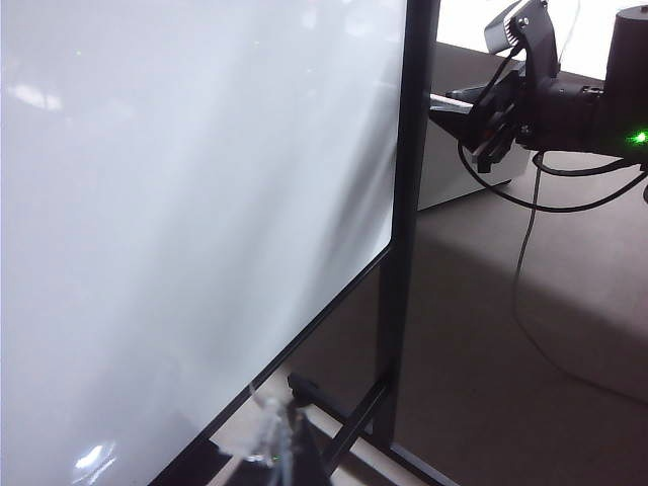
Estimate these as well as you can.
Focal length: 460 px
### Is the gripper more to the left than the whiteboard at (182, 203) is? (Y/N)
N.

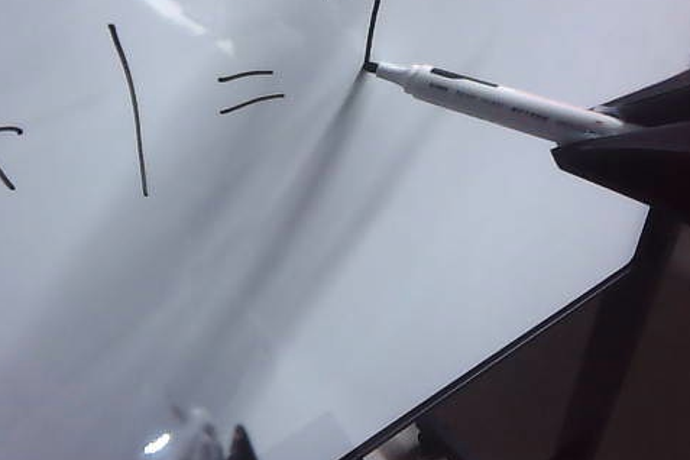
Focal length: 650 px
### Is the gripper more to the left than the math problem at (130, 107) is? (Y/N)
N.

